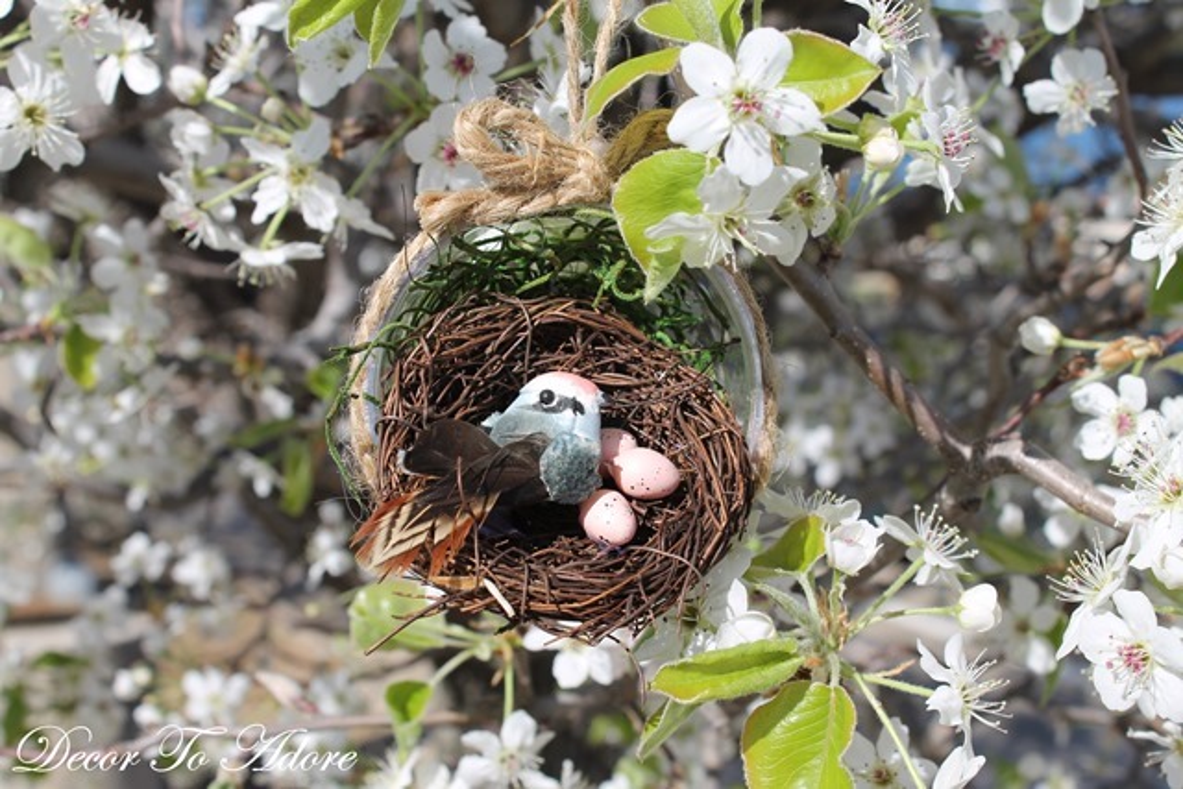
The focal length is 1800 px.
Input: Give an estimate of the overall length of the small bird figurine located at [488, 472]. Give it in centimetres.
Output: 5.4
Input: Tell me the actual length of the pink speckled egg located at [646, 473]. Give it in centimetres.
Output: 1.4
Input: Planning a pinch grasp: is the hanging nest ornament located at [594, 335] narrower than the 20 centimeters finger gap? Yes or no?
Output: yes
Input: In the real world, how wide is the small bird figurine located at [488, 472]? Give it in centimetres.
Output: 1.9
